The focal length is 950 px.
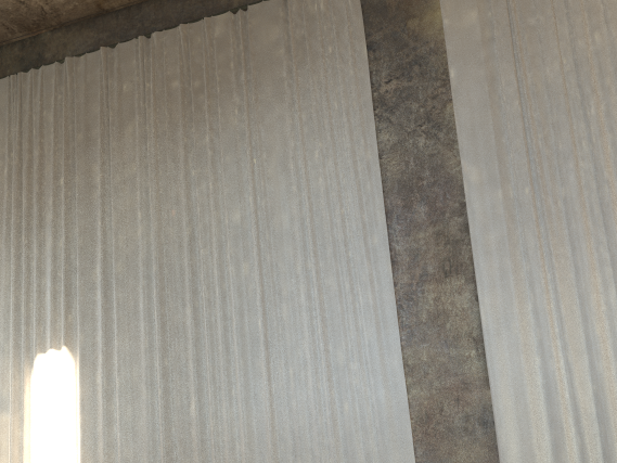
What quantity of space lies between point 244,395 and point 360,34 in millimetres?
4712

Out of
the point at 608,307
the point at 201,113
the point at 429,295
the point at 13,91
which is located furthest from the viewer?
the point at 13,91

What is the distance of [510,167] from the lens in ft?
36.2

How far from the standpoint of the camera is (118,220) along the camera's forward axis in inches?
487

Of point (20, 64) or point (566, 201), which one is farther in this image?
point (20, 64)

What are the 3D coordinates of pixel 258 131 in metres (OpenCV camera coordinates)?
(-0.64, -1.25, 12.15)

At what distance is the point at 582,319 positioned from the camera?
10.2m

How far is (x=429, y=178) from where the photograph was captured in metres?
11.4

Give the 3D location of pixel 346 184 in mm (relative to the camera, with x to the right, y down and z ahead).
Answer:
(445, -546, 11526)

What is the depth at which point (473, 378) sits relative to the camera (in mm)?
10451

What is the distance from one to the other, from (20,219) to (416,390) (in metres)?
6.01

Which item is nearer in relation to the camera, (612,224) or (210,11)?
(612,224)

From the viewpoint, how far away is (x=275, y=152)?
472 inches

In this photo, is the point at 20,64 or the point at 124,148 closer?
the point at 124,148

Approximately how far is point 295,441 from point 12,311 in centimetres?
437

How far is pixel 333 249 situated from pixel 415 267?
98cm

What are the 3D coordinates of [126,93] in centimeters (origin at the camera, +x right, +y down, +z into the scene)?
(-249, -187, 1306)

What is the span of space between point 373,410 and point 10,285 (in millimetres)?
5356

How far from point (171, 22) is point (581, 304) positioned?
6798 millimetres

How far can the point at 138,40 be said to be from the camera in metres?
13.3

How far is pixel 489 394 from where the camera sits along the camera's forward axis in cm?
1034

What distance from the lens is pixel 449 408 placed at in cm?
1042

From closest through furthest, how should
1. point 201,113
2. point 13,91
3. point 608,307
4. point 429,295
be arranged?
point 608,307, point 429,295, point 201,113, point 13,91
